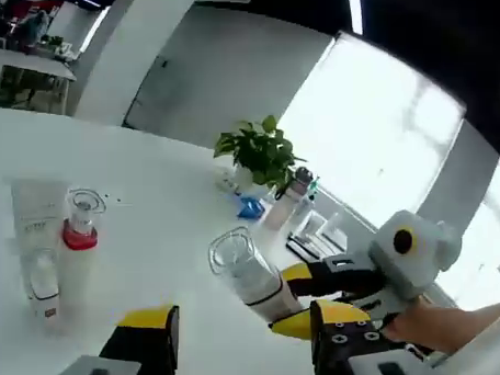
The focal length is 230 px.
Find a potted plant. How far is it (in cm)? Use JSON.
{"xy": [260, 149], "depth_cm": 92.2}
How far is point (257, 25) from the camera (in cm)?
229.9
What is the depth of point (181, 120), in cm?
276.4
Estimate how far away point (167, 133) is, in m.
2.862
